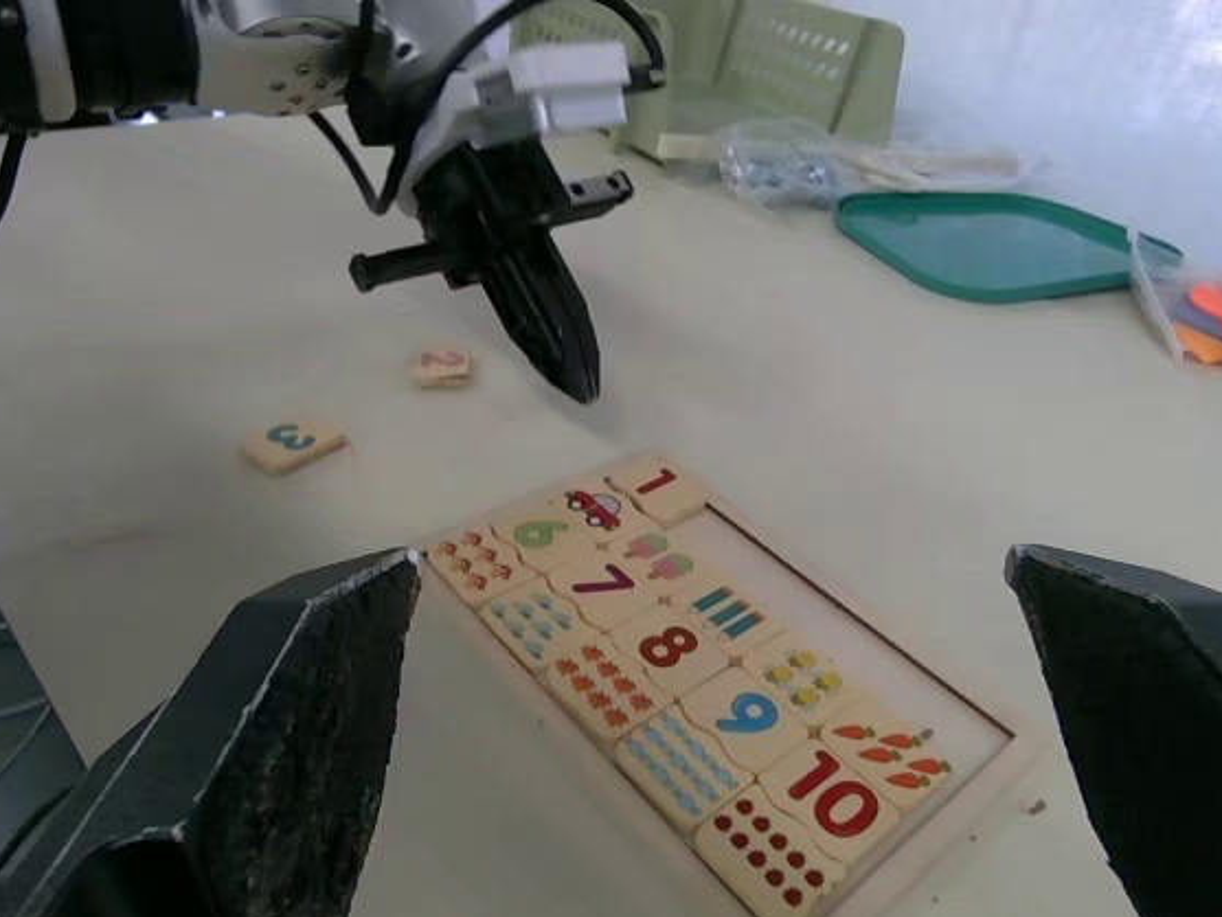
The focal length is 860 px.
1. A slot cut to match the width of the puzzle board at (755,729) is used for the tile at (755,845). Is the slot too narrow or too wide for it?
Too wide
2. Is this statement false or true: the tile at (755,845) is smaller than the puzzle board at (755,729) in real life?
True
